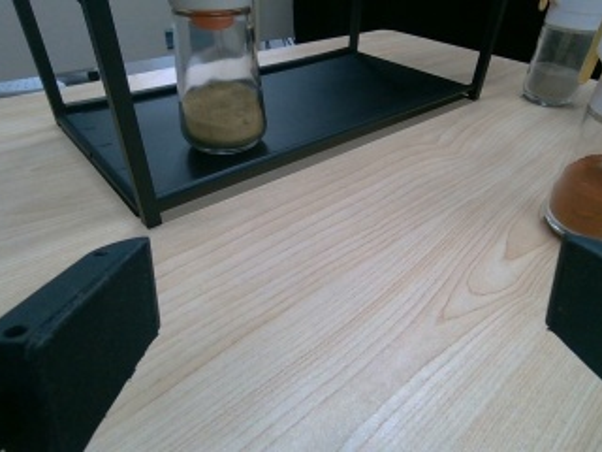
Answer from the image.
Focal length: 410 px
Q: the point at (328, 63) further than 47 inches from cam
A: no
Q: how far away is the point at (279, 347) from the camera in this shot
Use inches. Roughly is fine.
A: approx. 7 inches
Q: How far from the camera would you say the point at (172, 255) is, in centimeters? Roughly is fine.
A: approx. 24 centimeters
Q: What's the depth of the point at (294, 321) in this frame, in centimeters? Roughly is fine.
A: approx. 20 centimeters
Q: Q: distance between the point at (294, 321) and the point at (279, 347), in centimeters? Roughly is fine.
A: approx. 2 centimeters
